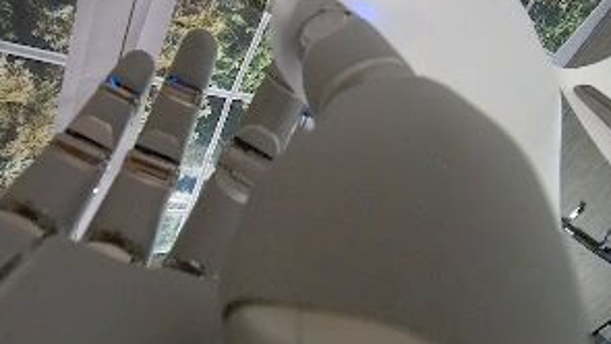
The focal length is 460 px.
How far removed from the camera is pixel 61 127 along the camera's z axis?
0.53m

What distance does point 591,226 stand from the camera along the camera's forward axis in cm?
177.1

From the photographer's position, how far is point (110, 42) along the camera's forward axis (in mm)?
502

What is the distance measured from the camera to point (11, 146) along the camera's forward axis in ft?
1.70

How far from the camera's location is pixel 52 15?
460 mm

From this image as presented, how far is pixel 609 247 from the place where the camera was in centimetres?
175.1

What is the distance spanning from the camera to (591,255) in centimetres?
178.6

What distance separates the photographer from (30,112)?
50.6 centimetres

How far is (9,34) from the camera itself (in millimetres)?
452
